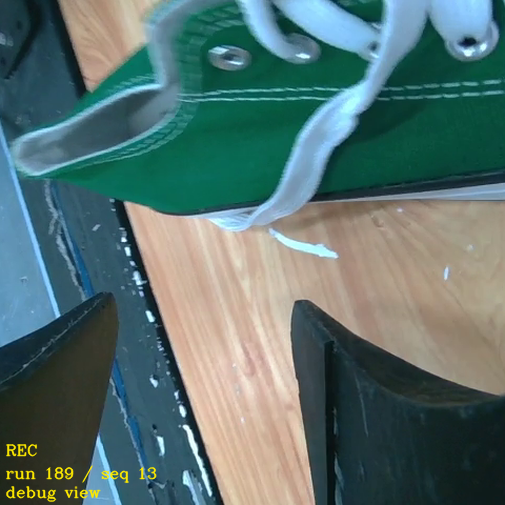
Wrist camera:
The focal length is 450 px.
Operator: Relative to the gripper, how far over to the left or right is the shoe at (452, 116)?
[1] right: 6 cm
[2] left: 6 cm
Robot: 1
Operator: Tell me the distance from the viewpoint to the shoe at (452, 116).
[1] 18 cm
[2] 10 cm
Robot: 2
